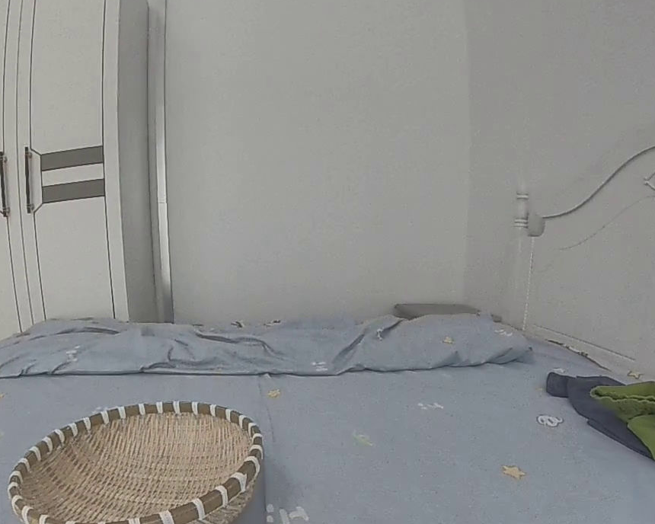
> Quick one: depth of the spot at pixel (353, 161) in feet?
6.6 ft
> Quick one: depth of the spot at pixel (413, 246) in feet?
6.9 ft
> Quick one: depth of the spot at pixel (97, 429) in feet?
1.4 ft
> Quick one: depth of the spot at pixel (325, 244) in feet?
6.5 ft
